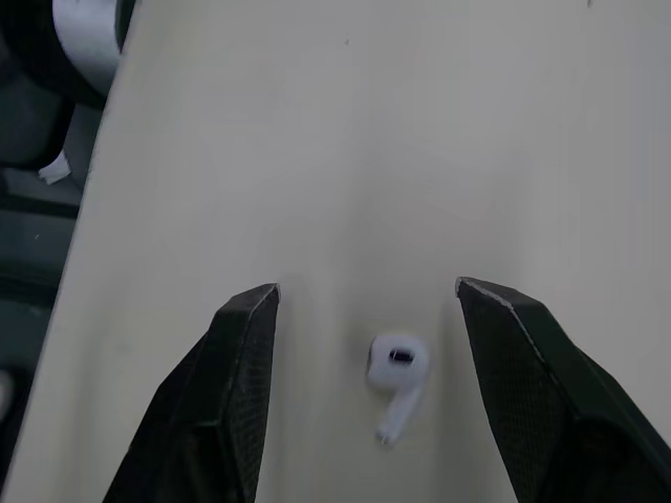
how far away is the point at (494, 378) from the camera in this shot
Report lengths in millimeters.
82 millimeters

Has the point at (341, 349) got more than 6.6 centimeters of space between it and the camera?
yes

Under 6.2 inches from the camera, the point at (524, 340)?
yes

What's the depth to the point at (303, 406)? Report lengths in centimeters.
10.9 centimeters

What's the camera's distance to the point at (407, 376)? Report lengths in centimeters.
10.5 centimeters

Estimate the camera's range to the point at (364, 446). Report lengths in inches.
4.2 inches

